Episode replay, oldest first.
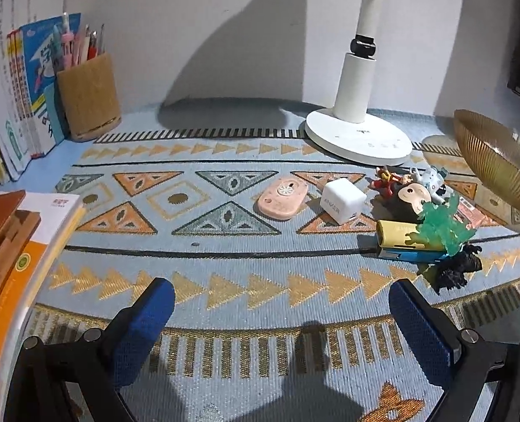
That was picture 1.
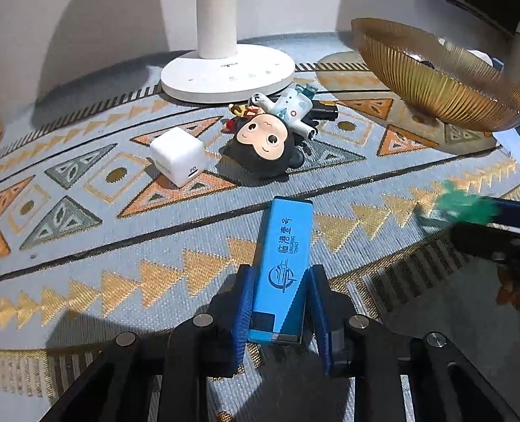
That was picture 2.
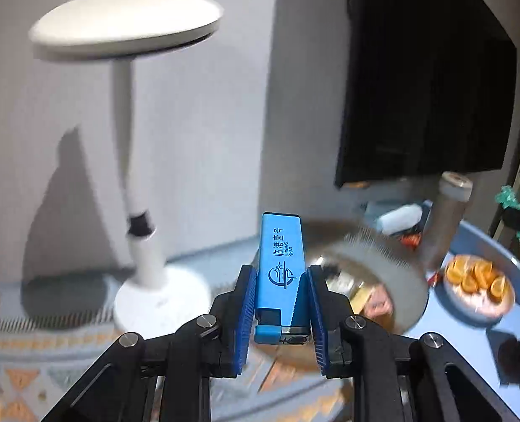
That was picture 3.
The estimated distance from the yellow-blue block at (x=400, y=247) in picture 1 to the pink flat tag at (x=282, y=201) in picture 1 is 0.103 meters.
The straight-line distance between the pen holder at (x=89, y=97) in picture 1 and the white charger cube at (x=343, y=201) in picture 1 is 0.368 meters.
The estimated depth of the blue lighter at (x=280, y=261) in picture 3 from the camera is 0.128 meters.
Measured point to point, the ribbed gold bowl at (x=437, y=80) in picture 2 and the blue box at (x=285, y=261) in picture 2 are 0.201 meters apart.
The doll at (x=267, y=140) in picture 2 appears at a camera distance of 0.148 meters.
